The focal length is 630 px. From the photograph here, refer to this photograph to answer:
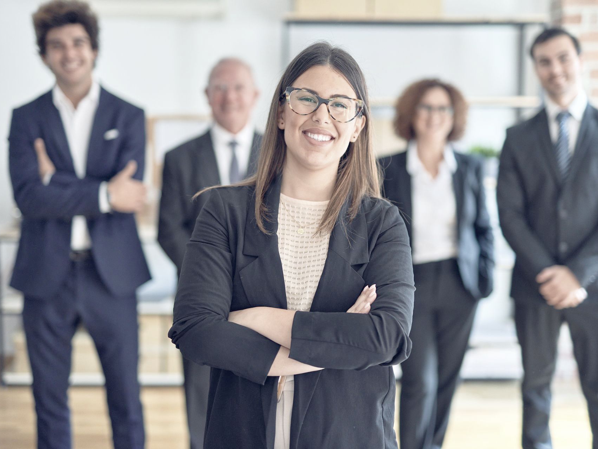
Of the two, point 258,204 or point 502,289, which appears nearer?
point 258,204

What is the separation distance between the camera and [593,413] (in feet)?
8.07

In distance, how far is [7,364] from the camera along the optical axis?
426 cm

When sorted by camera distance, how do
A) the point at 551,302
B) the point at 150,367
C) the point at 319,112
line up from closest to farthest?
the point at 319,112 → the point at 551,302 → the point at 150,367

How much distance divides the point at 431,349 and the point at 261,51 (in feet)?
8.33

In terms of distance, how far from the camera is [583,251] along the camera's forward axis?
2.40 m

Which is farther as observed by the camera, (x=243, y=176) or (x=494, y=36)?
(x=494, y=36)

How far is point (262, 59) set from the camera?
14.2 ft

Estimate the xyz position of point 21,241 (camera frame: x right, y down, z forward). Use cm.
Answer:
(-110, 7, 249)

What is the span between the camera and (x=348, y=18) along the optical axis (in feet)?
13.0

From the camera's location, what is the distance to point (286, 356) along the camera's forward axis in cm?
142

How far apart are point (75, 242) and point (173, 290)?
2006mm

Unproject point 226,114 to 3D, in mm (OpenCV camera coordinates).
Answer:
(-312, -476, 2716)

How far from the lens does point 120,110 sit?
8.34 ft

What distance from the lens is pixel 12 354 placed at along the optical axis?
4380 millimetres

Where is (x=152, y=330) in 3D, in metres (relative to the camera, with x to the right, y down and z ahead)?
(-0.92, 0.67, 3.96)

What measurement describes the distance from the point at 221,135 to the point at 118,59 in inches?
77.5

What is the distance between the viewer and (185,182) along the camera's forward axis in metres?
2.63

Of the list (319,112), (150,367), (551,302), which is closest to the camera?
(319,112)

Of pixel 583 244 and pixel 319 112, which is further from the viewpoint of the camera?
pixel 583 244

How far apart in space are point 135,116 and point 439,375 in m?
1.70

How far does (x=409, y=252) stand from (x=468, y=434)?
2025 mm

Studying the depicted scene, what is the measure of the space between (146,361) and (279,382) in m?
2.70
